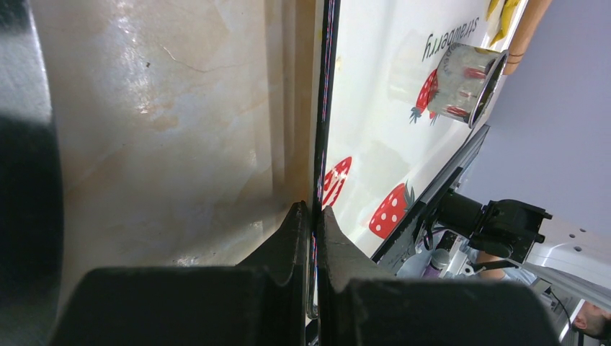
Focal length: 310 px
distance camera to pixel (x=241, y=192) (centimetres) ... 11.2
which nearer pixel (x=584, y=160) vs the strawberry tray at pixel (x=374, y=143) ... strawberry tray at pixel (x=374, y=143)
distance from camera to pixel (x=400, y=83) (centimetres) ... 18.5
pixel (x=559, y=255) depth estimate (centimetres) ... 42.2
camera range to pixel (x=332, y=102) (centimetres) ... 13.3
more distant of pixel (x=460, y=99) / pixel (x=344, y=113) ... pixel (x=460, y=99)
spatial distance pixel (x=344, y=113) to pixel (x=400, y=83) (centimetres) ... 6.0
